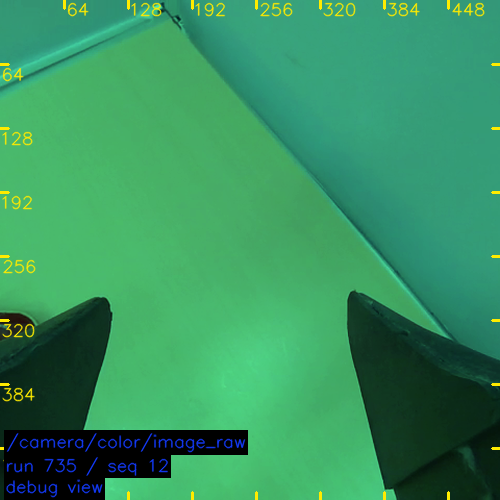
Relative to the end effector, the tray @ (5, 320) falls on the left.
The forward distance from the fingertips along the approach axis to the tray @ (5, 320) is 0.110 m.
